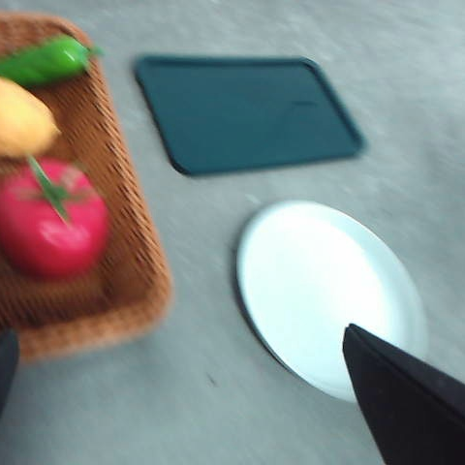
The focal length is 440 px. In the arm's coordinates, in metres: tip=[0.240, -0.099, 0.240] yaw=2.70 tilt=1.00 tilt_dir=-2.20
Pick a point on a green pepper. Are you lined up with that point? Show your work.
Green pepper: at (60, 58)
Going straight down, the gripper lands at: (96, 462)
Error right in the picture ≈ -0.071 m
Error up in the picture ≈ 0.284 m
Picture right, in the arm's axes = (cos(yaw), sin(yaw)) = (cos(2.70), sin(2.70)) = (-0.904, 0.427)
Picture up, in the arm's axes = (-sin(yaw), cos(yaw)) = (-0.427, -0.904)
Move = error right * picture right + error up * picture up = -0.071 * (-0.904, 0.427) + 0.284 * (-0.427, -0.904) = (-0.057, -0.287) m
Goal = tip + move = (0.240, -0.099) + (-0.057, -0.287) = (0.183, -0.386) m
Distance to move = sqrt((-0.057)^2 + (-0.287)^2) = 0.293 m
Lined up (within 0.02 m)? 0.293 >= 0.02, so no
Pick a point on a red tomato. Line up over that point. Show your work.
Red tomato: at (49, 246)
Going straight down, the gripper lands at: (96, 462)
Error right in the picture ≈ -0.051 m
Error up in the picture ≈ 0.111 m
Picture right, in the arm's axes = (cos(yaw), sin(yaw)) = (cos(2.70), sin(2.70)) = (-0.904, 0.427)
Picture up, in the arm's axes = (-sin(yaw), cos(yaw)) = (-0.427, -0.904)
Move = error right * picture right + error up * picture up = -0.051 * (-0.904, 0.427) + 0.111 * (-0.427, -0.904) = (-0.001, -0.122) m
Goal = tip + move = (0.240, -0.099) + (-0.001, -0.122) = (0.239, -0.221) m
Distance to move = sqrt((-0.001)^2 + (-0.122)^2) = 0.122 m
Lined up already (within 0.02 m)? 0.122 >= 0.02, so no
